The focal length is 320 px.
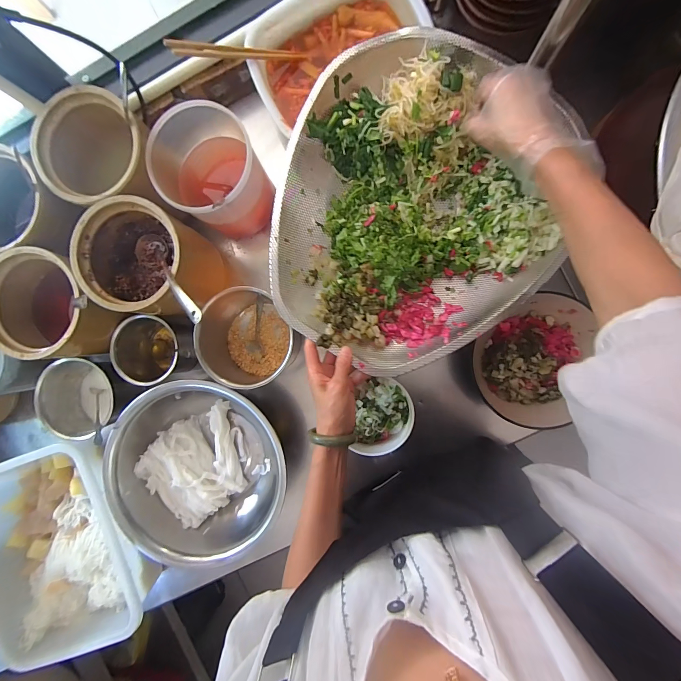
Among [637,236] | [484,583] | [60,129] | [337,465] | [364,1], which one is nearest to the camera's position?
[484,583]

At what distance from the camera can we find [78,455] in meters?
0.539

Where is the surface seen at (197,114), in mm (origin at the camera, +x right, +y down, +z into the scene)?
(-249, -394, 578)

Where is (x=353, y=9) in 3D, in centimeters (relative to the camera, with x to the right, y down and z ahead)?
(2.3, -54.9, 54.8)

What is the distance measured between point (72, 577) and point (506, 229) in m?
0.920

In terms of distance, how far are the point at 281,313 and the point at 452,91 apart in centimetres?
38.7

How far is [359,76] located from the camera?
46.4 cm

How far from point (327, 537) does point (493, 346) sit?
0.371 meters

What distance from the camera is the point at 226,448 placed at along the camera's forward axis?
0.607 meters

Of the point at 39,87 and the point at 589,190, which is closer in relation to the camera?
the point at 589,190

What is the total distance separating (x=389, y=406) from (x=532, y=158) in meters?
0.368

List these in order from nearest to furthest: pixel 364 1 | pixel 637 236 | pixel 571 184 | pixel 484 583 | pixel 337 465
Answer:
pixel 484 583 < pixel 637 236 < pixel 571 184 < pixel 337 465 < pixel 364 1

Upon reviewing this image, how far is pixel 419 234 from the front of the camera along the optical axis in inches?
18.67

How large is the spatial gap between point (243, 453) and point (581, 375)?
0.558 metres

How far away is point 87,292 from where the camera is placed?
18.74 inches

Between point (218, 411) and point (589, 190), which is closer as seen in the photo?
point (589, 190)

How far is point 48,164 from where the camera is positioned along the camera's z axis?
495 mm

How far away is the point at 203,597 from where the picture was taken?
107.9 centimetres

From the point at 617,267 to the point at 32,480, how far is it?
960 millimetres

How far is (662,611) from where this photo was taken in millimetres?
138

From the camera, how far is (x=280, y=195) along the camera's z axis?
1.491 ft

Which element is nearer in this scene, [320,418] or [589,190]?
[589,190]

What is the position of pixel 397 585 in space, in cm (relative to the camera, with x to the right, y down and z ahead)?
(4.4, 18.5, 23.7)
